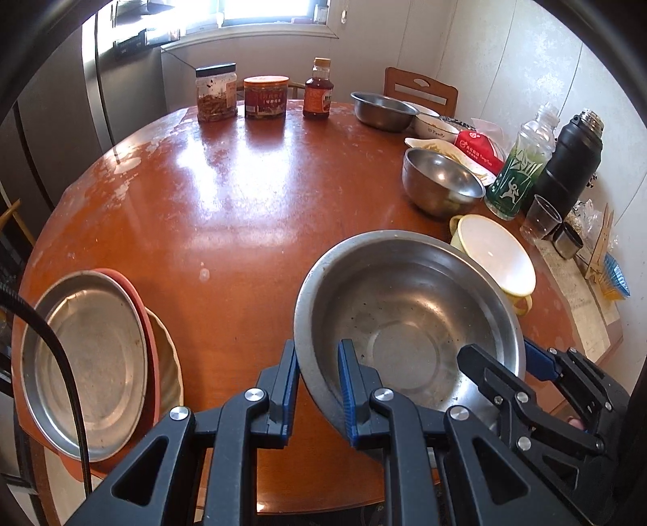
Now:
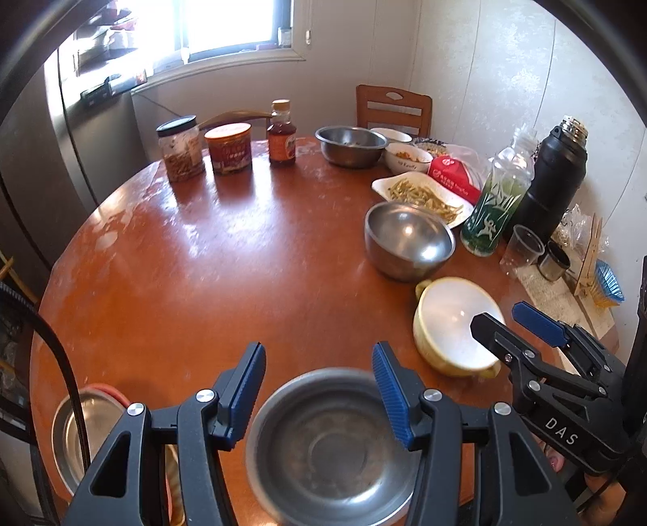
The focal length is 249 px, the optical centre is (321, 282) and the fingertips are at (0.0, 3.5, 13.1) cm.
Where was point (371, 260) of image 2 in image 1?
[406, 195]
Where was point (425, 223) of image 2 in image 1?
[457, 172]
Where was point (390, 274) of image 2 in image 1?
[425, 208]
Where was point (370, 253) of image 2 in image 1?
[406, 187]
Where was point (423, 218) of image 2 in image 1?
[455, 167]
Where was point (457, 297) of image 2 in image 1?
[488, 236]
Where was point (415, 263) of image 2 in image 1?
[450, 195]
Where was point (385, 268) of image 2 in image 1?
[421, 200]
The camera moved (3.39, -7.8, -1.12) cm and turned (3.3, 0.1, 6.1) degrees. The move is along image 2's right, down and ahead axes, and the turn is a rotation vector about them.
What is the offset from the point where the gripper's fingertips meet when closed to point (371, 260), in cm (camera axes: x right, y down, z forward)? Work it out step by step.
Same point in image 1: (406, 195)
Lens distortion: too large to triangulate
Depth ≈ 30.8 cm
Right of the camera = (x - centre x) · depth / focal length = (371 - 321) · 30.8 / 249 = 6.2 cm
Down from the camera = (y - centre y) · depth / focal length = (260 - 282) · 30.8 / 249 = -2.7 cm
From the fingertips = (right, down, depth) - fingertips = (6.2, -2.7, 30.8) - (0.0, 3.5, 13.1) = (6.2, -6.2, 17.7) cm
Would closing now pinch that exact spot? no
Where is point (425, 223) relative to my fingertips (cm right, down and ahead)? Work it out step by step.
Same point in image 1: (457, 172)
Lens distortion: too large to triangulate
Depth ≈ 31.2 cm
Right of the camera ≈ 14.3 cm
Down from the camera ≈ -8.0 cm
From the fingertips = (right, down, depth) - fingertips = (14.3, -8.0, 31.2) - (0.0, 3.5, 13.1) = (14.3, -11.5, 18.1) cm
Would closing now pinch that exact spot? no
